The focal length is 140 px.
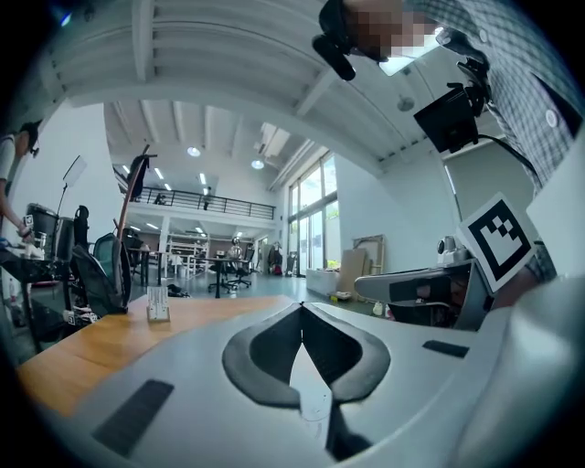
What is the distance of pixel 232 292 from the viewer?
8.155 ft

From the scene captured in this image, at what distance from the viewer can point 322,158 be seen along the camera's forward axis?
4.288 m

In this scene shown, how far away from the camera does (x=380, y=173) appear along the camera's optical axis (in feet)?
7.632

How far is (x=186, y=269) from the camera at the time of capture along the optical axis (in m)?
3.468

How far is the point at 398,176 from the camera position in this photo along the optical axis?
2.098 metres

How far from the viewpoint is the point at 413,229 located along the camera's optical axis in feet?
6.053

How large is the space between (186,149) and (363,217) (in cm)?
650.6

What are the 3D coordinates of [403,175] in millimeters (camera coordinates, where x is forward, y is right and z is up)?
(2012, 1890, 1033)

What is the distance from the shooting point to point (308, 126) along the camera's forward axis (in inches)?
58.09

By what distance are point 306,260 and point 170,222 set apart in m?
5.346

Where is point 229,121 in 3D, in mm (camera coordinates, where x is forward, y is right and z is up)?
(3418, -2155, 3588)

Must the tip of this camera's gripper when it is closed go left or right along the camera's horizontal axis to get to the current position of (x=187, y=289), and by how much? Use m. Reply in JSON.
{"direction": "left", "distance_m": 2.228}

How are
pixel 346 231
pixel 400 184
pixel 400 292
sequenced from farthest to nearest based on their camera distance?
pixel 346 231 > pixel 400 184 > pixel 400 292

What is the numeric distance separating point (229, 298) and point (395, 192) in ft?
9.316

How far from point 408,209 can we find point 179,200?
684.0 centimetres

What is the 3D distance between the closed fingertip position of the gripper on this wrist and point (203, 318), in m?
0.656

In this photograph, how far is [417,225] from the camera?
1.801 m

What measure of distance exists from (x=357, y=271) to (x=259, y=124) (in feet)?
16.343

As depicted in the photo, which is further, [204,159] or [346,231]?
[204,159]

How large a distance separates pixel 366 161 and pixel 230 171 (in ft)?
17.100

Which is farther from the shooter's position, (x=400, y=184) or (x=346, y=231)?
(x=346, y=231)

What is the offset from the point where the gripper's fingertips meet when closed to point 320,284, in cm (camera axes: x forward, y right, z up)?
(275.3, 48.2, -105.3)

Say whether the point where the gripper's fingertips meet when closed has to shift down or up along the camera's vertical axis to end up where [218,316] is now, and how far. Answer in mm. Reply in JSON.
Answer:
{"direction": "down", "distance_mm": 335}

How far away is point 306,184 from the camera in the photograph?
16.482 ft

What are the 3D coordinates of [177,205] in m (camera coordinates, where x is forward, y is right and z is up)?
(4.257, -4.575, 1.088)

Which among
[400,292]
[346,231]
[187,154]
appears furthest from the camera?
[187,154]

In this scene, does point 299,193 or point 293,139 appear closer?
point 293,139
